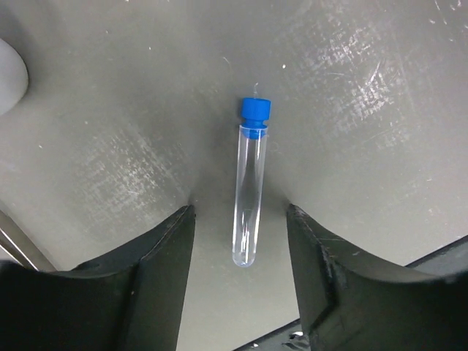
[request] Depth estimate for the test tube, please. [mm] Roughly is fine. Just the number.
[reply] 126
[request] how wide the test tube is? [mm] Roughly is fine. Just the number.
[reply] 13
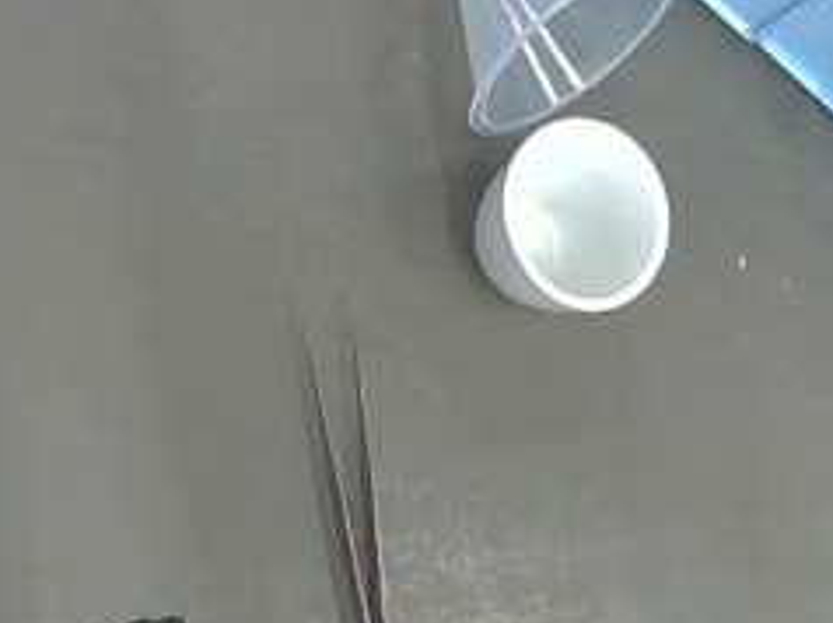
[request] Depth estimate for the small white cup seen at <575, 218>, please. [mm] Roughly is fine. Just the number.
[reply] 348
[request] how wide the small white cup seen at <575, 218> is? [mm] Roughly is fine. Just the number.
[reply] 46
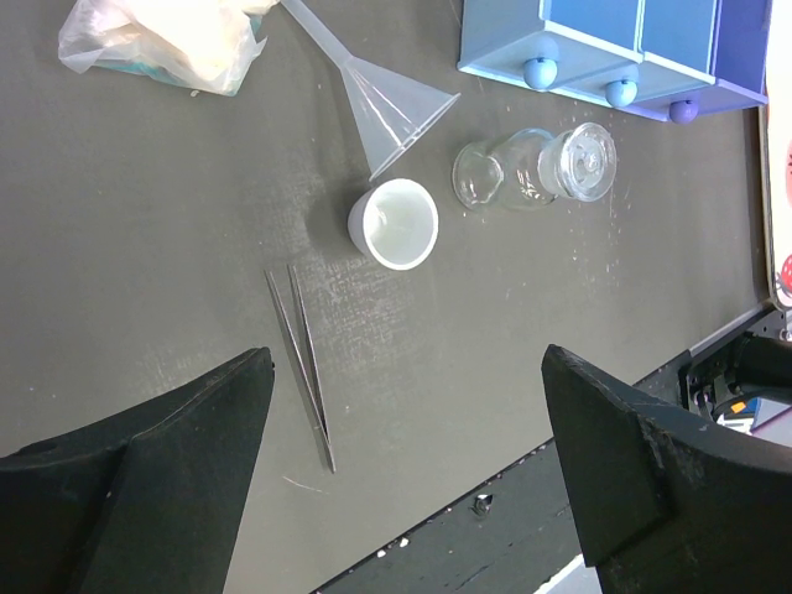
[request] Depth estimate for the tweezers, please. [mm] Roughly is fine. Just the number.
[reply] 275
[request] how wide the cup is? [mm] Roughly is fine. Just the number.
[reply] 47
